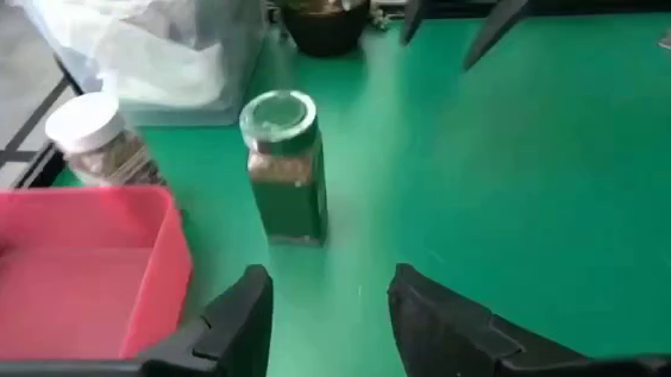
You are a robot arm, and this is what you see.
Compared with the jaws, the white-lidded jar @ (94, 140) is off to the left.
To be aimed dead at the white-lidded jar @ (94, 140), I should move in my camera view up.
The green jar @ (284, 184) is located 130mm from the end effector's fingertips.
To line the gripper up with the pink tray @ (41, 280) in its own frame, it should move 208mm to the left and 92mm down.
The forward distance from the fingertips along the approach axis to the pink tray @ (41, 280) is 166mm.
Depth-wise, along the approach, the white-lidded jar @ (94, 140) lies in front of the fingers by 137mm.
